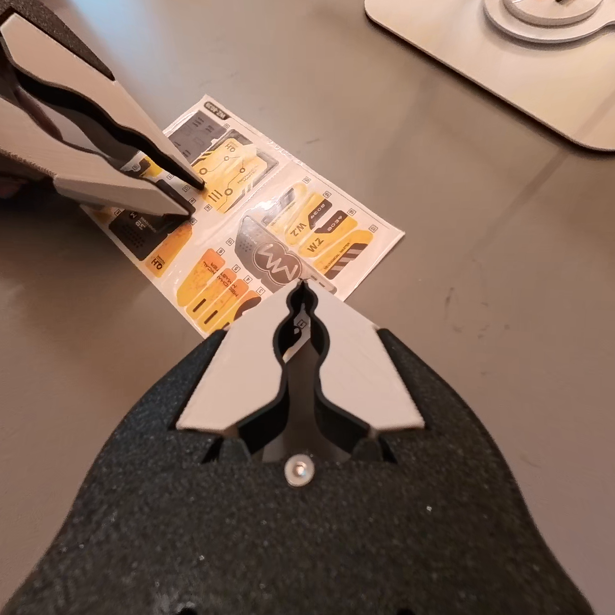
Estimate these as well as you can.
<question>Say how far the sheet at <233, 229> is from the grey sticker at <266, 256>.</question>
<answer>About 3.1 centimetres, straight-line.</answer>
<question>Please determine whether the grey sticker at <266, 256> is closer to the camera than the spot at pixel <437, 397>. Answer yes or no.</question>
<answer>No</answer>
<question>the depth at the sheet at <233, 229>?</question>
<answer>Approximately 17.1 centimetres.</answer>
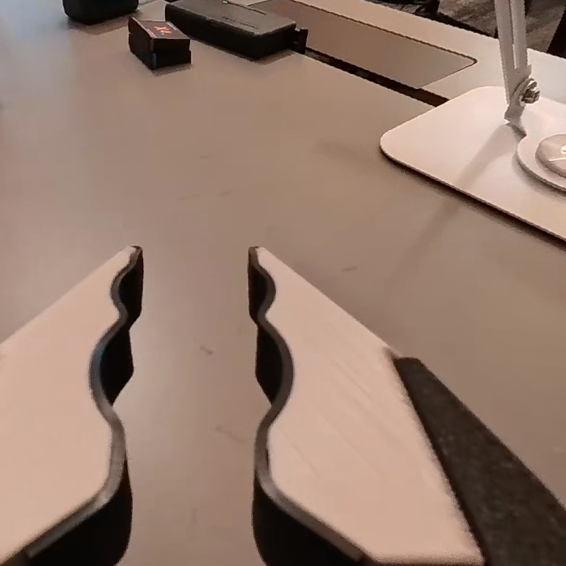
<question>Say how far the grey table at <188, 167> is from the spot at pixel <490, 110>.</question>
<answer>About 24.0 centimetres, straight-line.</answer>
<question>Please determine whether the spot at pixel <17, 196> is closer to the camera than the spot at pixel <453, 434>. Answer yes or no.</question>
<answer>No</answer>
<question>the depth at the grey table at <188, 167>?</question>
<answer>Approximately 35.5 centimetres.</answer>
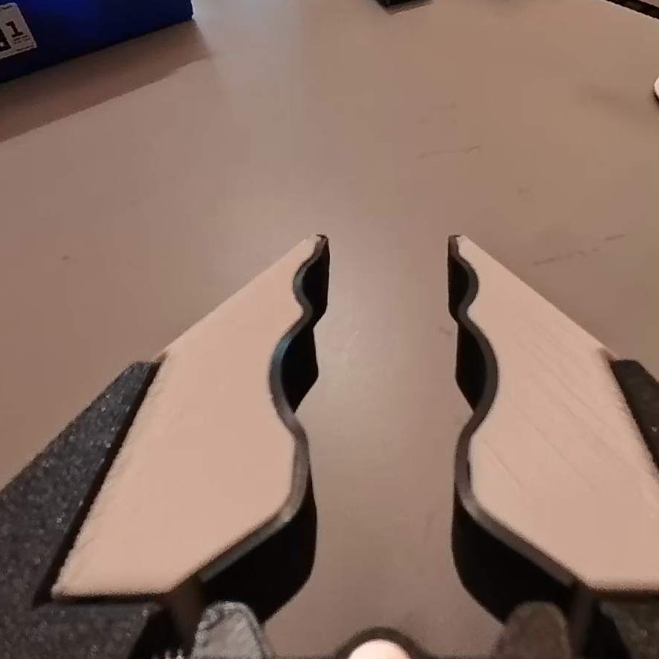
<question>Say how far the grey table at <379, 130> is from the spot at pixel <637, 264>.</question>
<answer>About 16.3 centimetres, straight-line.</answer>
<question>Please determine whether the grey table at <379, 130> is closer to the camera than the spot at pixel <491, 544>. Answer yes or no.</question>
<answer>No</answer>
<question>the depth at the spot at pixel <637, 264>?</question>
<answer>Approximately 24.1 centimetres.</answer>
